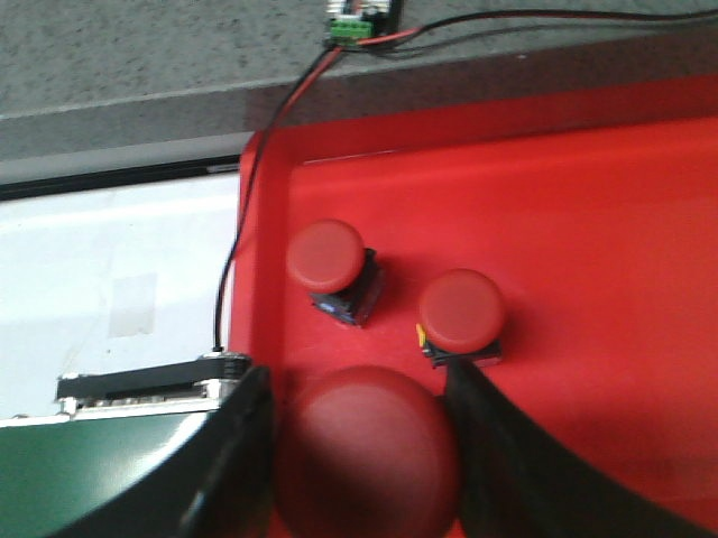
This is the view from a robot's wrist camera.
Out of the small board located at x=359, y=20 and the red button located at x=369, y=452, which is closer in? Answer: the red button
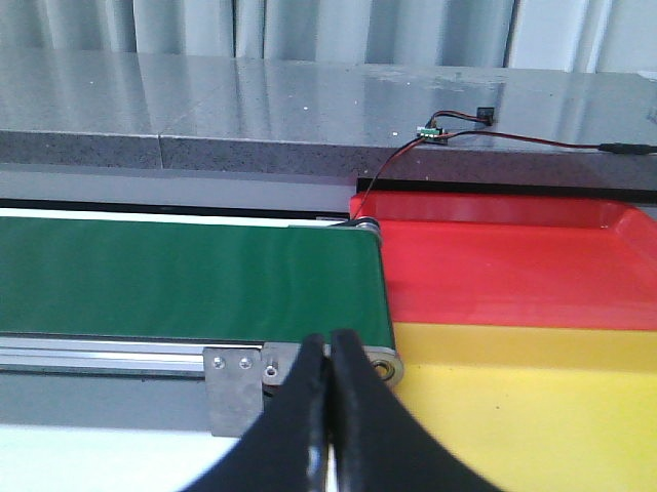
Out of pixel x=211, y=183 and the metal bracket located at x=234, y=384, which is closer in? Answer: the metal bracket located at x=234, y=384
